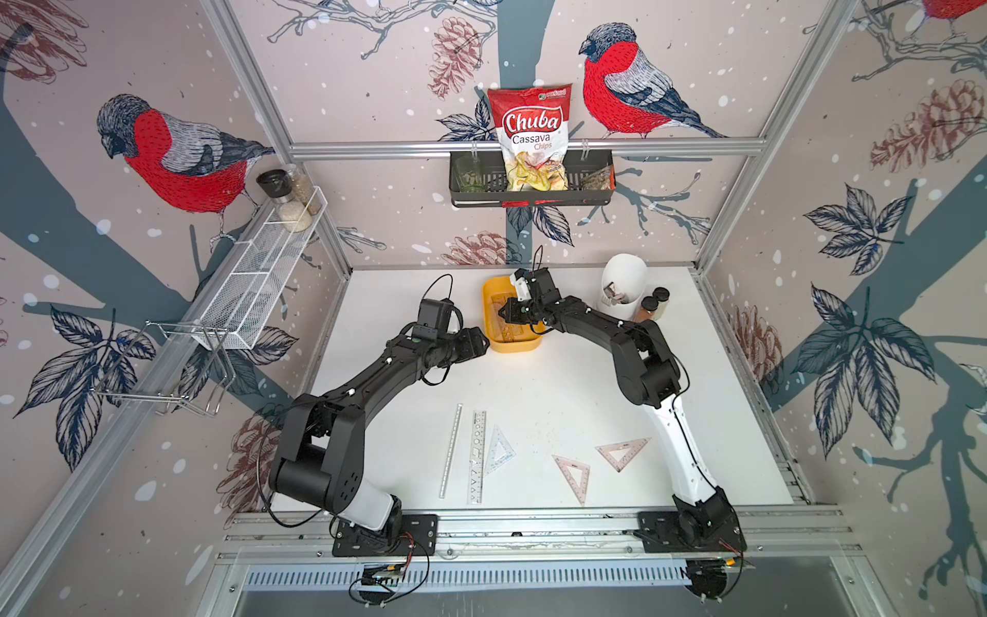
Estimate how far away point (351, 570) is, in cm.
71.6
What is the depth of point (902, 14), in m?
0.63
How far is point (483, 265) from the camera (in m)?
1.29
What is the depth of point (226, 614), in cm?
68.0
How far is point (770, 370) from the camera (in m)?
0.96
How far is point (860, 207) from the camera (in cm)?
70.7
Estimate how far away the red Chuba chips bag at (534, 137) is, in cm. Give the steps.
Actual size: about 15.9 cm
Edge pixels: (498, 137), (569, 137)
Size in the image = 569 - 498 = 71 px
Focal length: about 370 px
Distance from the camera = focal length * actual size / size in the image = 370 * 15.9 / 71 = 82.9 cm
